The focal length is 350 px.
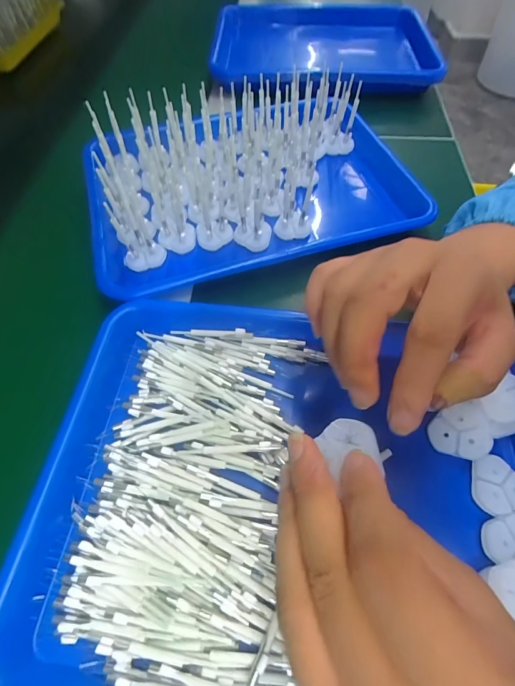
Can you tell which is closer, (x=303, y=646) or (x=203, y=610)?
(x=303, y=646)

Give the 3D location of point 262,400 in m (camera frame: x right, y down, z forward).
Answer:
(0.003, 0.044, 0.272)

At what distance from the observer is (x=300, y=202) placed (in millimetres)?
390

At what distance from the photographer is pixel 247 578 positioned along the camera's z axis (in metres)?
0.21

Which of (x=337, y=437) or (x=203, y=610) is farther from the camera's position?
(x=203, y=610)

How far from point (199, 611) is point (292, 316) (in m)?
0.20

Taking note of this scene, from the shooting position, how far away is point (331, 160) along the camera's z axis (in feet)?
1.40

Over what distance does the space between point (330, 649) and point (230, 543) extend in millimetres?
108

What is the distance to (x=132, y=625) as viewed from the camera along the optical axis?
0.20 meters

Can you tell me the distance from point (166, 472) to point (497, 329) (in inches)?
8.57

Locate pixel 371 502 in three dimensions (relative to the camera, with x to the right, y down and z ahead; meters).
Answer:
(0.041, 0.058, 0.130)

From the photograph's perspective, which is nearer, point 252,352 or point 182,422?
point 182,422

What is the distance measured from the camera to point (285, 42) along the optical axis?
1.975 ft

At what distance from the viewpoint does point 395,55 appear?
0.59m

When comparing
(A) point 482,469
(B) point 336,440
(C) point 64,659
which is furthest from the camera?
(A) point 482,469

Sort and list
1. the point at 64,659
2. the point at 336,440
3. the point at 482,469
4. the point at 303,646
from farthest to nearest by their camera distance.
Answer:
the point at 482,469 → the point at 64,659 → the point at 336,440 → the point at 303,646

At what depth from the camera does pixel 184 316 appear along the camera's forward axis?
29.1 centimetres

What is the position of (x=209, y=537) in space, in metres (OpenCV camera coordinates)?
(-0.029, 0.117, 0.219)

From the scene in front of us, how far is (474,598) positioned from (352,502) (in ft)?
0.18

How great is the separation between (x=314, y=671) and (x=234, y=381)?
0.17m

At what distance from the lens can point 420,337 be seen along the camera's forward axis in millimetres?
165

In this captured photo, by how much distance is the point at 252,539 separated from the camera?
0.22m

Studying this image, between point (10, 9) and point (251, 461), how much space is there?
0.82 meters
